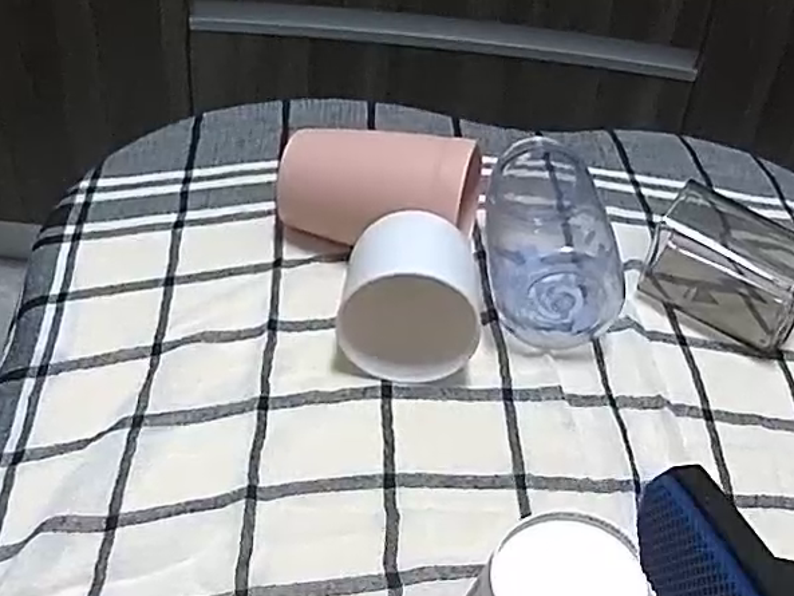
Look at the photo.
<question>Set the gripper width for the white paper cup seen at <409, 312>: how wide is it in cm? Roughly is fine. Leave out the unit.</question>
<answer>6</answer>
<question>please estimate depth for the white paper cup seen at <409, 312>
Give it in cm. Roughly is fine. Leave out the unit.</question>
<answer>38</answer>
